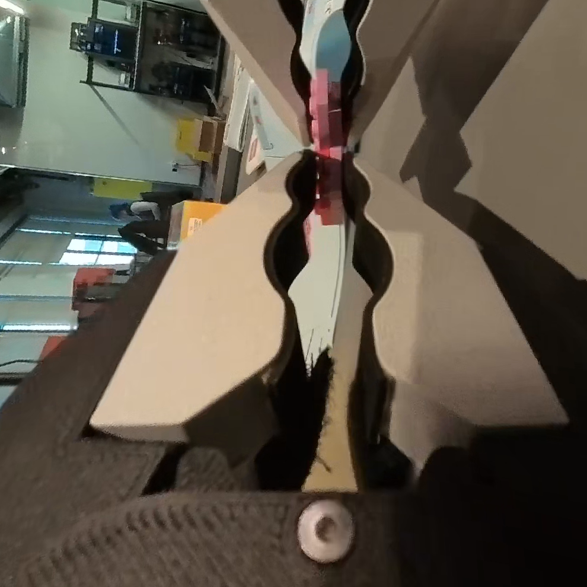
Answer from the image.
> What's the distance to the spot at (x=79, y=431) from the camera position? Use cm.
roughly 7.1 cm
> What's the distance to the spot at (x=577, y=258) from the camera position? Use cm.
roughly 10.8 cm
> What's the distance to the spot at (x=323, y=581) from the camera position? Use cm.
roughly 5.3 cm
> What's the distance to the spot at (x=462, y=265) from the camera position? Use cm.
roughly 8.9 cm
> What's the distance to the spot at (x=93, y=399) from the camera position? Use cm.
roughly 7.4 cm
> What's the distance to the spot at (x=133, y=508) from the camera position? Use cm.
roughly 6.0 cm
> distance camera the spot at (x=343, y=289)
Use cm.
roughly 23.9 cm
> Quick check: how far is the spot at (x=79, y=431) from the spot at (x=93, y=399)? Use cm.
roughly 0.5 cm
